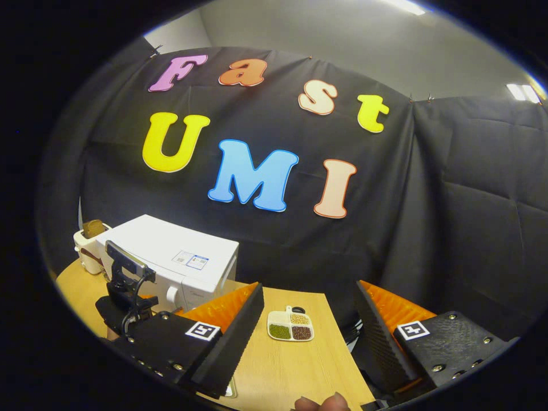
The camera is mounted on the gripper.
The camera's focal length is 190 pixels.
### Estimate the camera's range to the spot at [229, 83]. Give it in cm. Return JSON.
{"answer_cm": 65.9}

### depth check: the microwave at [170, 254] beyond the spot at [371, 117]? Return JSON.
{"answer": false}

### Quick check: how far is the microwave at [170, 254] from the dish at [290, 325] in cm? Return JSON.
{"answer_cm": 43.9}

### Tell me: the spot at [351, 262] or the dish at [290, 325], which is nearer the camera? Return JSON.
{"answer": "dish at [290, 325]"}

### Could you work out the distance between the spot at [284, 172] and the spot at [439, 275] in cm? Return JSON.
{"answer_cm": 77.8}

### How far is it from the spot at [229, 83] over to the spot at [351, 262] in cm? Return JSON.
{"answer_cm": 113.9}

